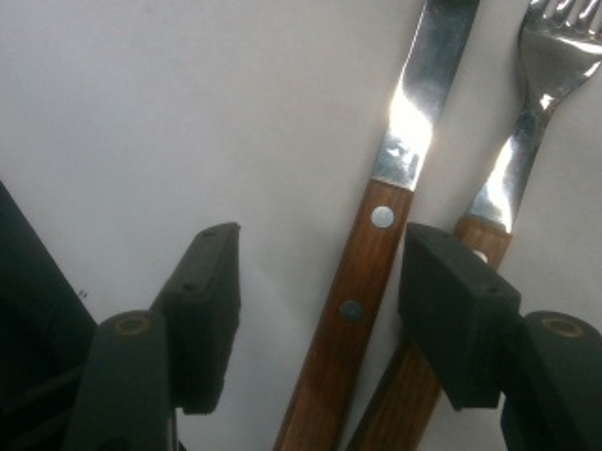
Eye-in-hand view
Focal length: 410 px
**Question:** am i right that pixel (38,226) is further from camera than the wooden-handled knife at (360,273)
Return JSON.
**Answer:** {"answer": true}

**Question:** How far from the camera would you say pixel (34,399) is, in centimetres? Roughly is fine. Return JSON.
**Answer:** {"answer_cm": 6}

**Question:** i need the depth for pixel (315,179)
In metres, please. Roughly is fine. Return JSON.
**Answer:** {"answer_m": 0.13}

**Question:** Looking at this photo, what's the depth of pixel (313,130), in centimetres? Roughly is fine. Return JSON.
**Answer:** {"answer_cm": 13}

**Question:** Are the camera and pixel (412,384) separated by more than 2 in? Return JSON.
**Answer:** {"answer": true}

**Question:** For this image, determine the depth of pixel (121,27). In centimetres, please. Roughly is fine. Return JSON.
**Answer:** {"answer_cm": 14}

